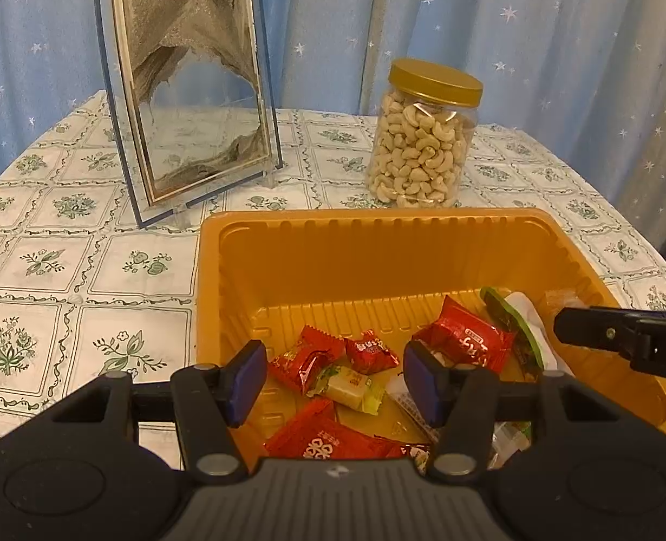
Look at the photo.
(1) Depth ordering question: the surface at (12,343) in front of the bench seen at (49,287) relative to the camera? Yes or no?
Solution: yes
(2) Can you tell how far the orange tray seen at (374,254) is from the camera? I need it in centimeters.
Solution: About 28.2 centimeters from the camera.
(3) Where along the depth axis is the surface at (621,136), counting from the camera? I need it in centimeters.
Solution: About 71.1 centimeters from the camera.
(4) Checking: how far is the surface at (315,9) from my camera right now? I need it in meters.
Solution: Around 0.496 meters.
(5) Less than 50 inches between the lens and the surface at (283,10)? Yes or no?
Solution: yes
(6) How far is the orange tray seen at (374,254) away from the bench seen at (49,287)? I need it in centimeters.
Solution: Close to 25.3 centimeters.
